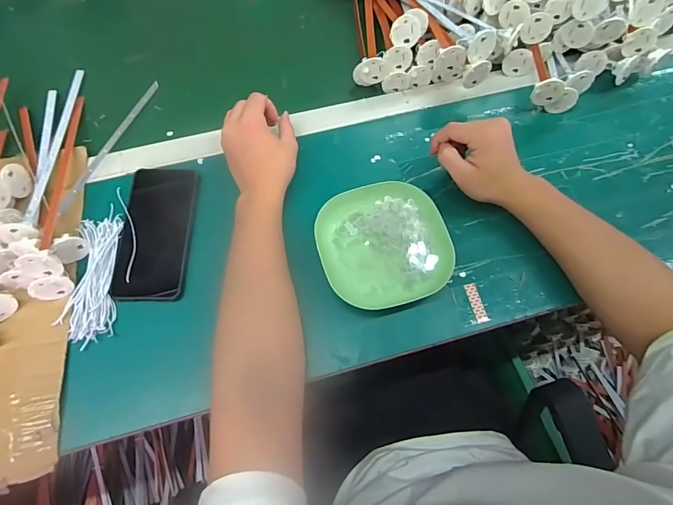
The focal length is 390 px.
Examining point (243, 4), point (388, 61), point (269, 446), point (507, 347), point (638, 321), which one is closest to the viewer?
point (269, 446)

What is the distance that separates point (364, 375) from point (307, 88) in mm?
461

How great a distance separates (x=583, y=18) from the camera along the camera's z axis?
49.4 centimetres

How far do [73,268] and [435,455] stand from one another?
0.49 m

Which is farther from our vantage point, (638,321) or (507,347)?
(507,347)

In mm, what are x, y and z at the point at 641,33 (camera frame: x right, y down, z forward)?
(386, -278, 493)

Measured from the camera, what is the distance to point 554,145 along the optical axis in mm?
519

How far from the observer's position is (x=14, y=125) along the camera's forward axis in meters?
0.51

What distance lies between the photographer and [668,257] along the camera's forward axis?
447mm

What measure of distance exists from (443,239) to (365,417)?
13.94 inches

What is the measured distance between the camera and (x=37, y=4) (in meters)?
0.64

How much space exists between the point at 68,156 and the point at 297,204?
0.30 metres

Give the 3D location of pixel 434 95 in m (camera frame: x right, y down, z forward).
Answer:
(0.138, -0.221, 0.549)

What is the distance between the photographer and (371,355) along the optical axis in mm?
409

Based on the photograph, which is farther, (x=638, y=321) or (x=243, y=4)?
(x=243, y=4)

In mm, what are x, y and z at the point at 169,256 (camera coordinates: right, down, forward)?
(-187, 4, 434)

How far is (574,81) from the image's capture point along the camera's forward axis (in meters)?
0.52

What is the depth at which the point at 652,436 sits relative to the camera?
307mm

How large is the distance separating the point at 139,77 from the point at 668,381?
70.7cm

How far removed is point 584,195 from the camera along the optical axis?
0.48 metres

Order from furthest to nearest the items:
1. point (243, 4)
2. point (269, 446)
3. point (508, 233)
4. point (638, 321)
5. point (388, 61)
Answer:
point (243, 4)
point (388, 61)
point (508, 233)
point (638, 321)
point (269, 446)

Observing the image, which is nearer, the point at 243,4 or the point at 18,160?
the point at 18,160

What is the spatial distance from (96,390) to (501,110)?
58.4 centimetres
